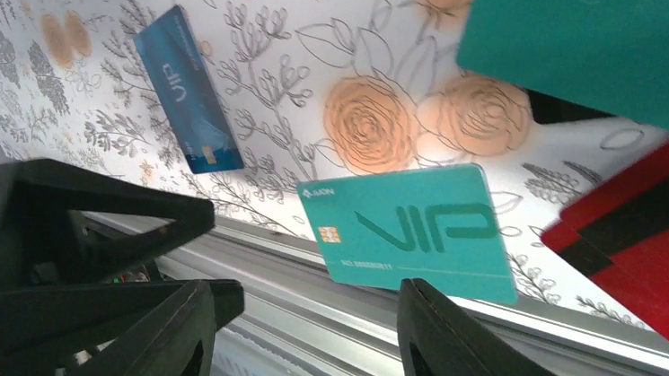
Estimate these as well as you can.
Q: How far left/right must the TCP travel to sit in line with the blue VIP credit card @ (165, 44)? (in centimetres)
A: That's 7.7 cm left.
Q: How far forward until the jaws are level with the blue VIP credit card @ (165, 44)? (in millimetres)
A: 133 mm.
